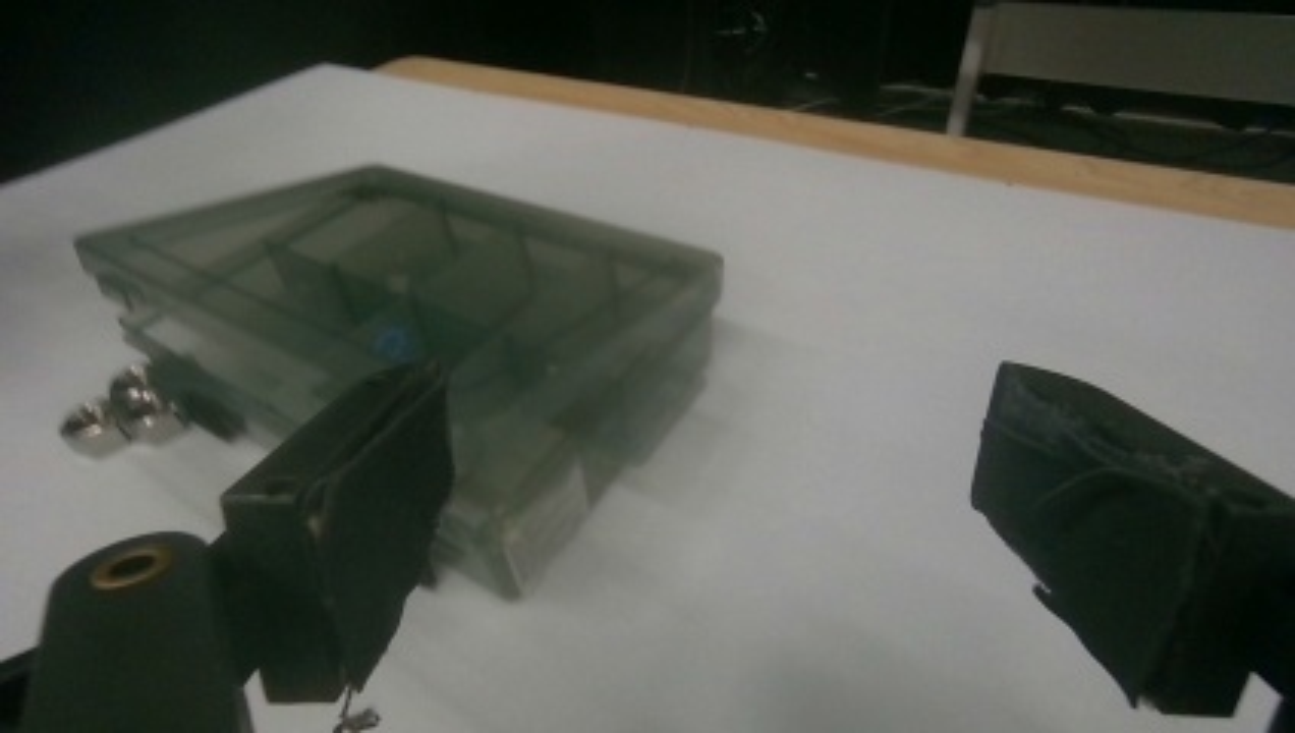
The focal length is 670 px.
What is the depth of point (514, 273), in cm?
28.5
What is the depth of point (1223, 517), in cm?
5.9
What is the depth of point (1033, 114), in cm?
178.2
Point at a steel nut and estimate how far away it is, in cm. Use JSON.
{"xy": [93, 435], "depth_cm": 25.3}
